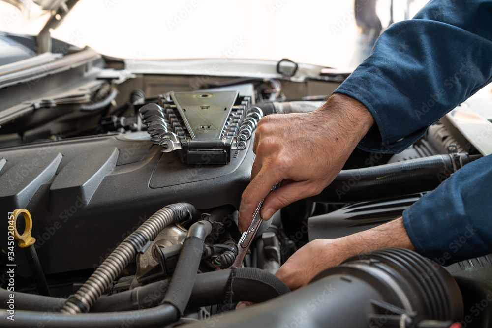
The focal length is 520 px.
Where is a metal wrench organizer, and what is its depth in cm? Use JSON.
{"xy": [201, 124], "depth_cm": 81.1}
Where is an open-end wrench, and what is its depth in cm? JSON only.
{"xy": [250, 232], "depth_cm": 75.5}
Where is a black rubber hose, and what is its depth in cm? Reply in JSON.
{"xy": [391, 179], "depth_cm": 84.3}
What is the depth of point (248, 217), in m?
0.728
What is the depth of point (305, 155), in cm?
73.2
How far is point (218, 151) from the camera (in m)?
0.745
